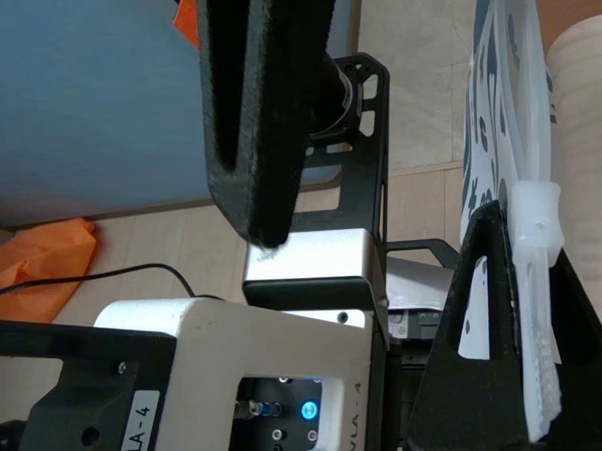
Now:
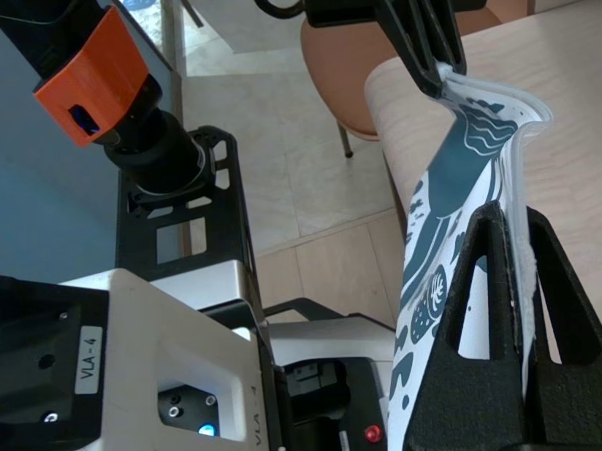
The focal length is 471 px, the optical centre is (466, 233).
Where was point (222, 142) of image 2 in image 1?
[374, 77]
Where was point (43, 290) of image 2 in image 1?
[99, 344]
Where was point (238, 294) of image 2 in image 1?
[360, 268]
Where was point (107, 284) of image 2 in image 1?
[177, 326]
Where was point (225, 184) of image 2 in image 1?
[369, 131]
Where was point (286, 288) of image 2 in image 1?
[427, 216]
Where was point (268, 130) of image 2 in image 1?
[439, 35]
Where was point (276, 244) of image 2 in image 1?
[427, 164]
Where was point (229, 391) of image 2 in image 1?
[332, 390]
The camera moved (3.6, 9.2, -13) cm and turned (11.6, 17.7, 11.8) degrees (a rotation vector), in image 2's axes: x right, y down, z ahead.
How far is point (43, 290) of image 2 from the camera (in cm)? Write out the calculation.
In image 1: (99, 344)
Lens distortion: small
With the camera's turn undone = (99, 344) rotated by (-11.6, -17.7, -11.8) degrees = (-229, 661)
Parallax in y = 661 - 290 = 371 px
Pixels from centre = 661 - 233 = 428 px
Depth = (focal length · move down - pixels from centre · move ahead) / parallax = (471 · 9.2 - 428 · (-13)) / 371 = (4333.2 - (-5564)) / 371 = 9897.2 / 371 = 26.7 cm
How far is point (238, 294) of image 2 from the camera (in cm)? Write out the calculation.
In image 1: (360, 268)
Lens distortion: small
With the camera's turn undone = (360, 268) rotated by (-11.6, -17.7, -11.8) degrees = (204, 420)
Parallax in y = 420 - 294 = 126 px
Pixels from centre = 420 - 233 = 187 px
Depth = (focal length · move down - pixels from centre · move ahead) / parallax = (471 · 9.2 - 187 · (-13)) / 126 = (4333.2 - (-2431)) / 126 = 6764.2 / 126 = 53.7 cm
